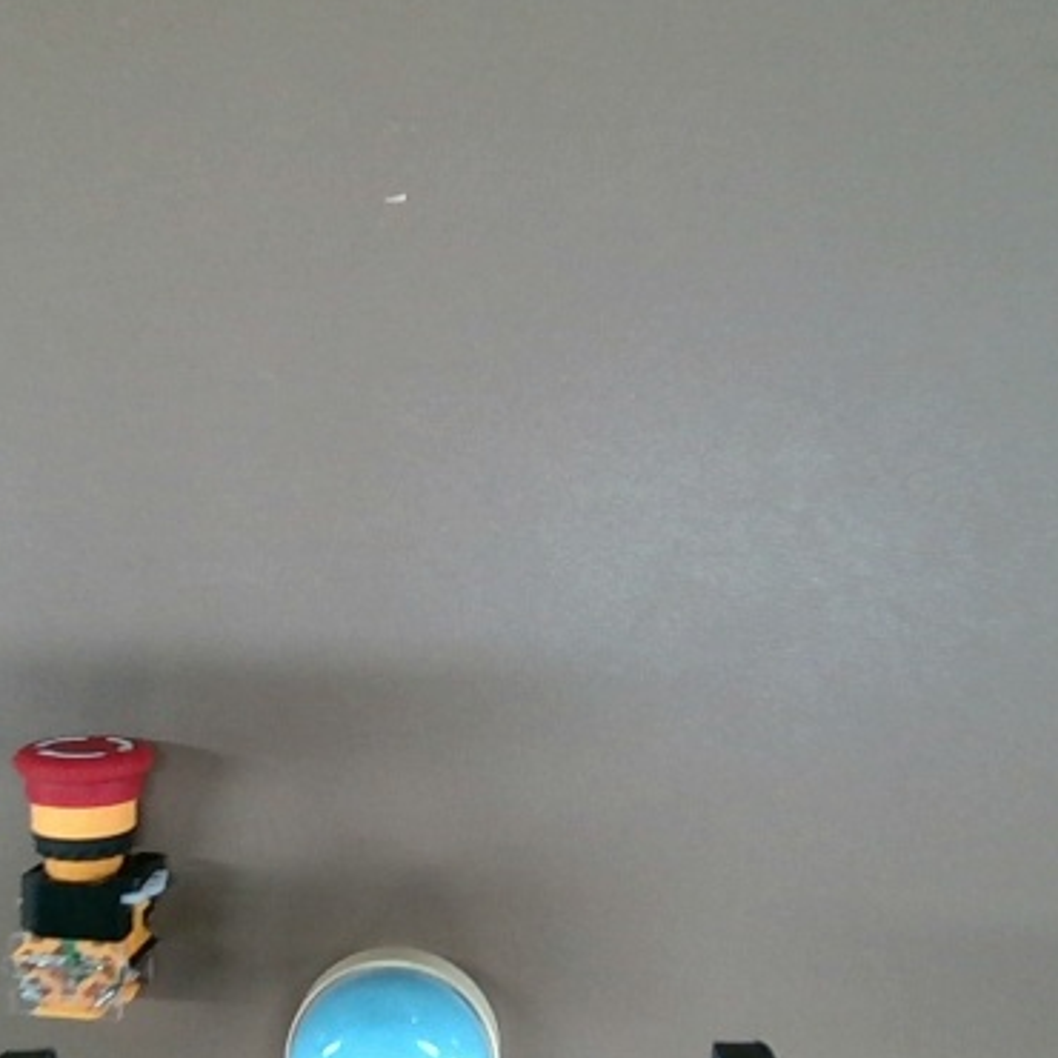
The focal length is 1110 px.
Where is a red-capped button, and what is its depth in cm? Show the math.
Position in the image: (92, 770)
Opposite edges: (18, 770), (150, 770)
Size in pixels = 150 − 18 = 132 px
Actual size ≈ 3.5 cm
Depth = focal length × actual size / size in pixels = 1110 × 3.5 / 132 = 29.4 cm
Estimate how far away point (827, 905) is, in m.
0.327
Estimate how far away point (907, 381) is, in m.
0.318
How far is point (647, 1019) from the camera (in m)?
0.332
